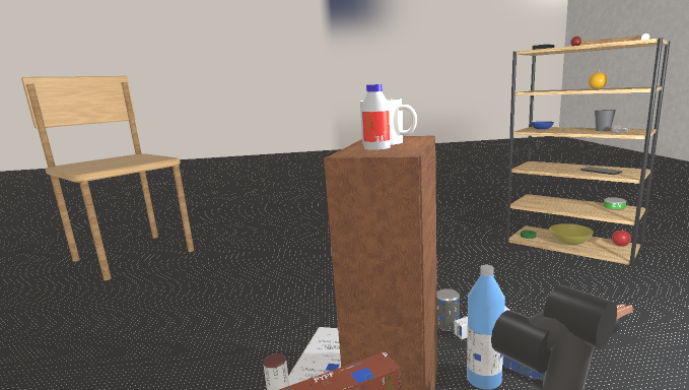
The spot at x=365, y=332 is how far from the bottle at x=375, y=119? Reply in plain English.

The segment joining the bottle at x=375, y=119 and the spot at x=365, y=332 has a length of 16.1 inches.

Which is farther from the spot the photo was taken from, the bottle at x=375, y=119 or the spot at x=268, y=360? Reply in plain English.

Checking the bottle at x=375, y=119 against the spot at x=268, y=360, the farther from the camera turns out to be the spot at x=268, y=360.

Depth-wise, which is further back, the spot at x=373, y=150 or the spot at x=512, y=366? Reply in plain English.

Depth comparison of the spot at x=373, y=150 and the spot at x=512, y=366: the farther is the spot at x=512, y=366.

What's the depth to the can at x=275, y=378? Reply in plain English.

The distance from the camera to the can at x=275, y=378 is 38.7 inches.

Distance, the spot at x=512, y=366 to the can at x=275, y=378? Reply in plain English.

A string stretched from the spot at x=512, y=366 to the can at x=275, y=378 would measure 24.0 inches.

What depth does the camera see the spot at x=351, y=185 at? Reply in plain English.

The z-distance from the camera to the spot at x=351, y=185 is 29.3 inches.

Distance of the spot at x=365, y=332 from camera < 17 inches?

No

